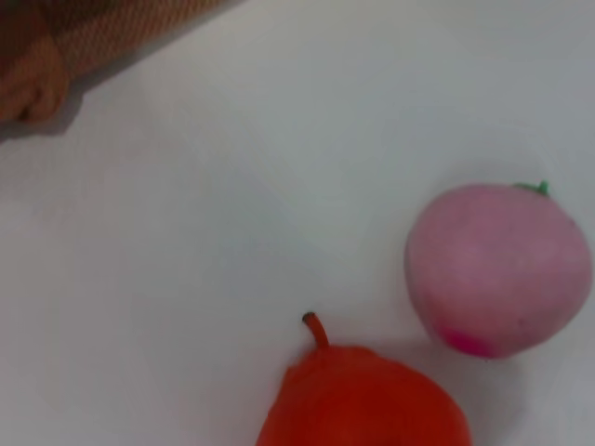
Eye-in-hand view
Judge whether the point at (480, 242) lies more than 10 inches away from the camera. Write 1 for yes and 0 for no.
0
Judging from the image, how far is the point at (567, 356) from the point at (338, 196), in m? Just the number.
0.120
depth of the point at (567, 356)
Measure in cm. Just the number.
24.4
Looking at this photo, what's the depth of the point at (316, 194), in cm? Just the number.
23.6
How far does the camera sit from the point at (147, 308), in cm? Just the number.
22.4
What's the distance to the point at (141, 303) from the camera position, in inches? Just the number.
8.8
